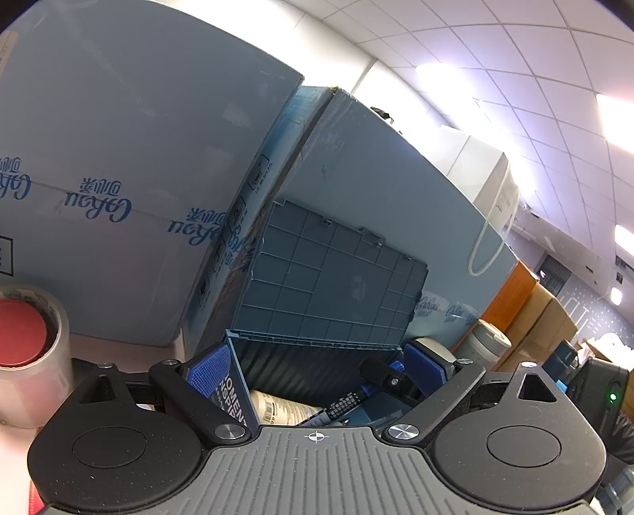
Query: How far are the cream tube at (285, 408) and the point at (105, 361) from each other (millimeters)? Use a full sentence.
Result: The vector from the cream tube at (285, 408) to the point at (105, 361) has a length of 166 millimeters.
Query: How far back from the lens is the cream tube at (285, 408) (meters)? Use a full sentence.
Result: From the viewpoint of this photo, the cream tube at (285, 408) is 0.237 meters away.
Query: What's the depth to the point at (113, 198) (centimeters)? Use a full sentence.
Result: The point at (113, 198) has a depth from the camera of 16.3 centimeters.
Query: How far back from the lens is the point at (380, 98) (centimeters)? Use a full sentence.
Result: The z-distance from the camera to the point at (380, 98) is 348.3 centimeters.
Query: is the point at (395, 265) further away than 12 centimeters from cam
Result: yes
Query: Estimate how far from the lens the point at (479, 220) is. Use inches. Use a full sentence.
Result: From the lens, the point at (479, 220) is about 12.3 inches away.
